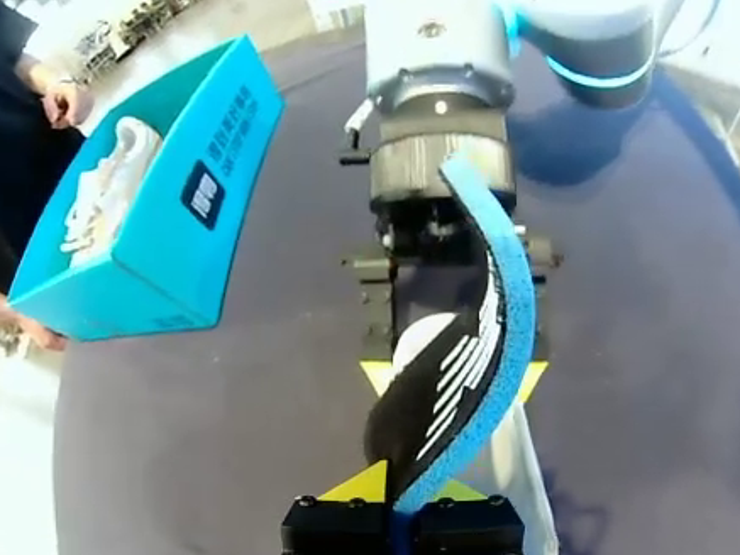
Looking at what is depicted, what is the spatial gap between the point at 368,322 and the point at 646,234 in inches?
10.72

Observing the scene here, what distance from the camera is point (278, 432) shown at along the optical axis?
0.263 meters

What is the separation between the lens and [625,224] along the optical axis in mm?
274

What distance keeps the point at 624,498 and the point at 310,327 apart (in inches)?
11.32

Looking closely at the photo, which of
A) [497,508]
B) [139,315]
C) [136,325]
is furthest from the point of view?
[136,325]

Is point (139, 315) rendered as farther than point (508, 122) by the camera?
No

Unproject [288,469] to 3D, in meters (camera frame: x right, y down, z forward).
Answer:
(-0.067, 0.147, 0.246)

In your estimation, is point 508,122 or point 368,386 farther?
point 508,122

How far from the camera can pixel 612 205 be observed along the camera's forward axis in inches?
11.27

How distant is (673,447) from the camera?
0.175 metres

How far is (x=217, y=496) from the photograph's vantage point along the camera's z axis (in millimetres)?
246

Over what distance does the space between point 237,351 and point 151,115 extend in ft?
1.530

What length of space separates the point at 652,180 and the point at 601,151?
0.066m

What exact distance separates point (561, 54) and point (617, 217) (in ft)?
0.534

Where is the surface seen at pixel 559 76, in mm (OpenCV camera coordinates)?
(153, -178, 240)

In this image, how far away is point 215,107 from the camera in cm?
33.5

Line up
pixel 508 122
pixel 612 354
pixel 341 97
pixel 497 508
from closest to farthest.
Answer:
pixel 497 508 < pixel 612 354 < pixel 508 122 < pixel 341 97

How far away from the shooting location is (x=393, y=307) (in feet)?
0.729

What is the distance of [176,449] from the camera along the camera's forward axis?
276 millimetres

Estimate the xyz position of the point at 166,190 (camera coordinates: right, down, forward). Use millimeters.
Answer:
(-175, -80, 268)

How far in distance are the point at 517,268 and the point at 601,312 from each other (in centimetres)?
23.4

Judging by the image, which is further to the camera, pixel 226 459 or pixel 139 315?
pixel 139 315

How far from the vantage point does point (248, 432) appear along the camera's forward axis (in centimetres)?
26.9
